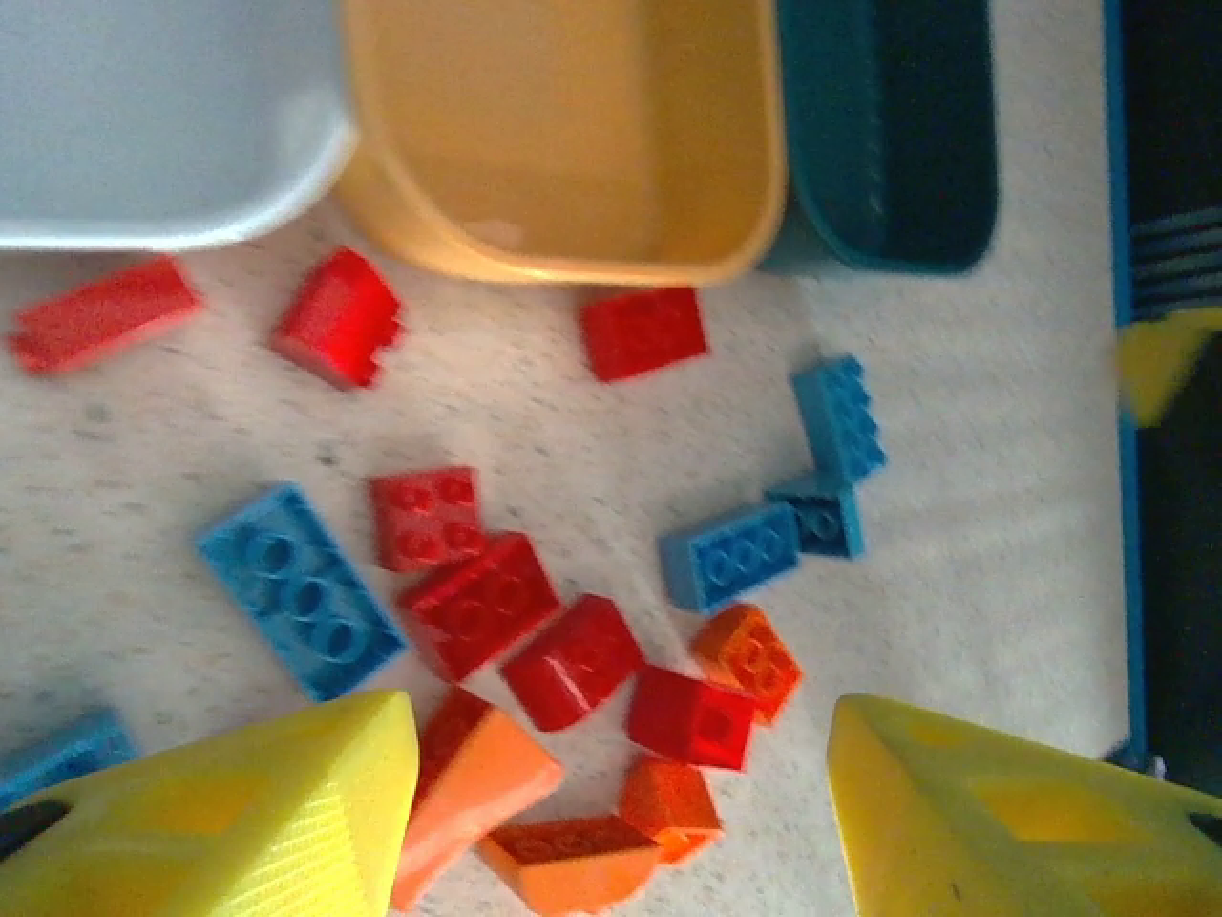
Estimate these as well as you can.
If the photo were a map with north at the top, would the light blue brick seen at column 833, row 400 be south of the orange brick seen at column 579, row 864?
no
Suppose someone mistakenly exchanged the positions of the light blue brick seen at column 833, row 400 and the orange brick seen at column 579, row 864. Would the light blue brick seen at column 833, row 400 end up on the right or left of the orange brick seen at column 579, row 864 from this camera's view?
left
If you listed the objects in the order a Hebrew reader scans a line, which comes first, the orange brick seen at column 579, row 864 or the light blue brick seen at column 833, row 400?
the light blue brick
